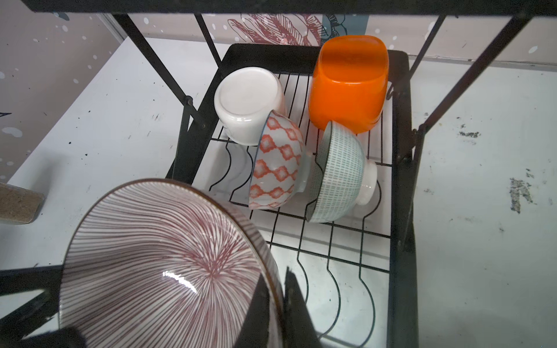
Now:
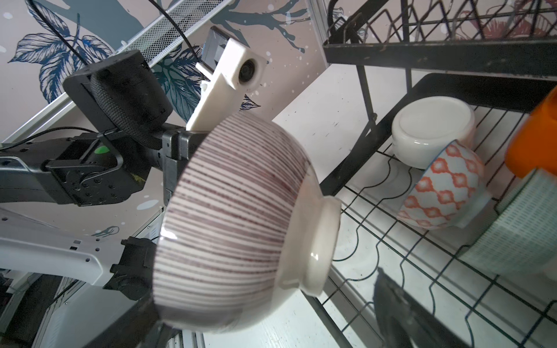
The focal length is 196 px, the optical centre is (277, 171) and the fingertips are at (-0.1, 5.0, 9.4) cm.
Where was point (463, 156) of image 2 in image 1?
[283, 126]
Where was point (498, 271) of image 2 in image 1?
[335, 218]
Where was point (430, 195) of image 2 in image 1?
[269, 177]
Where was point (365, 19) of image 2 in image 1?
out of view
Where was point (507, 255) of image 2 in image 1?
[338, 204]
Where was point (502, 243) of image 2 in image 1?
[333, 193]
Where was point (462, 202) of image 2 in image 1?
[295, 172]
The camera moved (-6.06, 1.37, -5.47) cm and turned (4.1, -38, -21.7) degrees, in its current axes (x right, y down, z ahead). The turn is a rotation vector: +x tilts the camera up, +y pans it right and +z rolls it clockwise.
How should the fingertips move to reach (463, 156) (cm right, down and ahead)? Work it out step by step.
Same point in image 1: (283, 126)
Lens distortion: small, but non-square pixels can throw off triangulation
Estimated depth ≈ 21.0 cm
Right of the camera = (x − centre x) × depth / focal length = (463 − 277) × 21.0 / 196 = 19.9 cm
Down from the camera = (y − centre y) × depth / focal length = (156 − 171) × 21.0 / 196 = -1.6 cm
Offset = (right, down, depth) − fingertips = (19.9, -1.6, 21.0) − (-0.1, 5.0, 9.4) = (20.0, -6.6, 11.6) cm
Is that point where the fingertips would close? no
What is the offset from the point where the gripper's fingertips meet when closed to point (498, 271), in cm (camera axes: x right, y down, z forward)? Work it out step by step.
Same point in image 1: (335, 218)
Lens distortion: small
Corrected for the turn = (335, 218) rotated by (-4.1, 38, 21.7) degrees = (503, 330)
Disparity in y = 330 − 271 = 59 px
Pixels from centre = 330 − 171 = 159 px
Depth = (focal length × move down − pixels from centre × move ahead) / disparity = (196 × 1.37 − 159 × (-5.47)) / 59 = (268.52 − (-869.73)) / 59 = 1138.25 / 59 = 19.3 cm
Right of the camera ≈ 21.9 cm
Down from the camera ≈ 9.3 cm
Offset = (right, down, depth) − fingertips = (21.9, 9.3, 19.3) − (-0.1, 5.0, 9.4) = (22.0, 4.3, 9.9) cm
Is that point where the fingertips would close? no
